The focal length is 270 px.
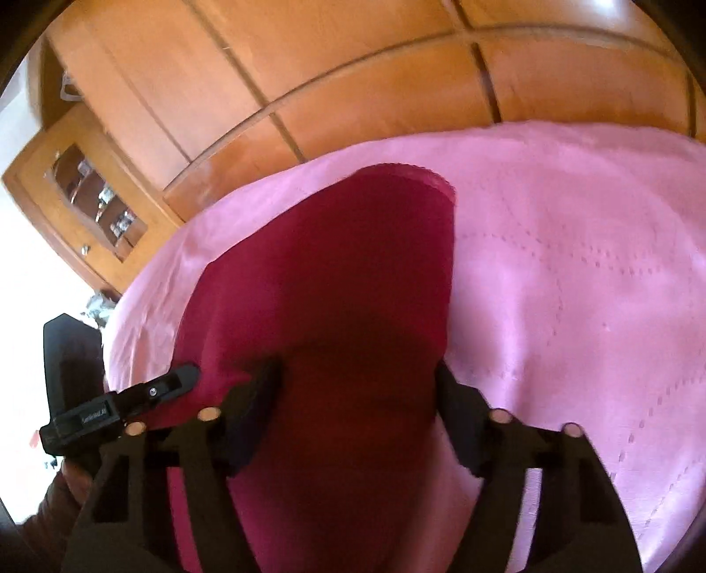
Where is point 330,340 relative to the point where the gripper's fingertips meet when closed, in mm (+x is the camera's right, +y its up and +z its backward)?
(-12, 15, 2)

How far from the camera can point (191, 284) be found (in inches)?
15.37

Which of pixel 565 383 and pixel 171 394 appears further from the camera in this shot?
pixel 171 394

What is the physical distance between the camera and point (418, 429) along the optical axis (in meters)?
0.102

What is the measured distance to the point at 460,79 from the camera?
0.883 ft

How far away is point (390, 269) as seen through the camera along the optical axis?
0.442ft

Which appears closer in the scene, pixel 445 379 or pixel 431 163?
pixel 445 379

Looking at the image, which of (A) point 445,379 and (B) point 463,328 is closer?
(A) point 445,379

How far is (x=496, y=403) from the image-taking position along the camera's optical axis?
4.50 inches

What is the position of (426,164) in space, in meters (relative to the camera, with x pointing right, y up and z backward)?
(0.077, 0.139, -0.256)

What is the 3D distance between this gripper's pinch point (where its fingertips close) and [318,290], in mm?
46

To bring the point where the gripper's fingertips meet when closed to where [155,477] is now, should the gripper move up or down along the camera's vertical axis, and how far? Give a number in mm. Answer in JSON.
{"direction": "down", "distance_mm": 22}

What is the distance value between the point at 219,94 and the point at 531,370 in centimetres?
65.9

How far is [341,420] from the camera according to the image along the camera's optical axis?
4.14 inches

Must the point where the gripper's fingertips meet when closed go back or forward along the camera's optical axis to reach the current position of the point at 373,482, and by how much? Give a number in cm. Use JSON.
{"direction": "back", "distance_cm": 3.8}

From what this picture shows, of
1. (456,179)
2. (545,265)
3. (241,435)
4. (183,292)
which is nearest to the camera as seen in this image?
(241,435)

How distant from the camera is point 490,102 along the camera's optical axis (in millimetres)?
279

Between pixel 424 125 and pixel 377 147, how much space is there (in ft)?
0.365

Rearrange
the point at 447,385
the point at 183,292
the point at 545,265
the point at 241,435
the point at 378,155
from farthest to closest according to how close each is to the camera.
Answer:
the point at 183,292, the point at 378,155, the point at 545,265, the point at 447,385, the point at 241,435

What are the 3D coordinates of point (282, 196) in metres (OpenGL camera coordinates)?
(-0.111, 0.153, -0.389)

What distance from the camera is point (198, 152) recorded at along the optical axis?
57.2 cm

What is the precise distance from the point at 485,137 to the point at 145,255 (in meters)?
2.347

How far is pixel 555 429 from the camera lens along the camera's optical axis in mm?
89

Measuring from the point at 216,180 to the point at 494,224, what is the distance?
2.449 ft

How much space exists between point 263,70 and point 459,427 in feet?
1.818

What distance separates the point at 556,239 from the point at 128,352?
633mm

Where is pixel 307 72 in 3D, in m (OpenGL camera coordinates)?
(-0.077, 0.371, -0.334)
